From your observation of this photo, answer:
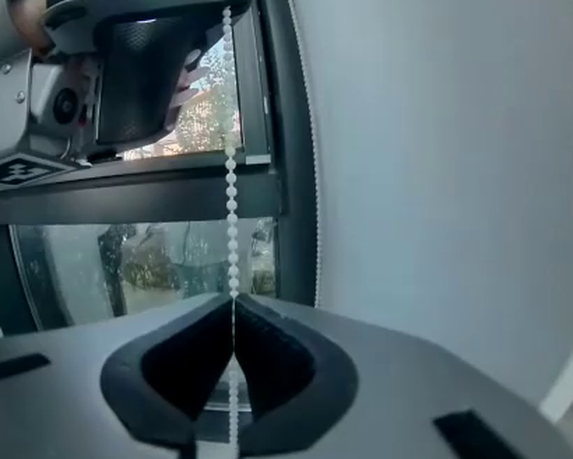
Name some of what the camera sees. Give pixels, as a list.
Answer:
- window [167, 244]

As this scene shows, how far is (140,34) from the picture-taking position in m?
0.059

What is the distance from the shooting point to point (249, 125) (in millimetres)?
243

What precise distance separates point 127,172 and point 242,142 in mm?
170

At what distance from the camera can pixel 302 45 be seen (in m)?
0.194

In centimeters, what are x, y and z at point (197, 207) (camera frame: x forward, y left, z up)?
(27.1, 12.1, 2.8)

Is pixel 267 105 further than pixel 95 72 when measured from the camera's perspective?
Yes

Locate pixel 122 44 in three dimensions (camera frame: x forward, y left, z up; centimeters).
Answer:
(5.8, 7.6, 9.0)

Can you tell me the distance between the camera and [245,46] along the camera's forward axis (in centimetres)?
21.5

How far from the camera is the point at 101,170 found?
0.735ft

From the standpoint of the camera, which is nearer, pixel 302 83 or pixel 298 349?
pixel 298 349

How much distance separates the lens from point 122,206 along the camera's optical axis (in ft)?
0.824

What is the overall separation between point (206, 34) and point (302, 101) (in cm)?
15.4

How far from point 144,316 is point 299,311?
6.3 cm

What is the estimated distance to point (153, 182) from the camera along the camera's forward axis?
250 millimetres

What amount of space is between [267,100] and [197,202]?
16.8 centimetres

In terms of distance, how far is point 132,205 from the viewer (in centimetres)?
25.4

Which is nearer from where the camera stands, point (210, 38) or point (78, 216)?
point (210, 38)
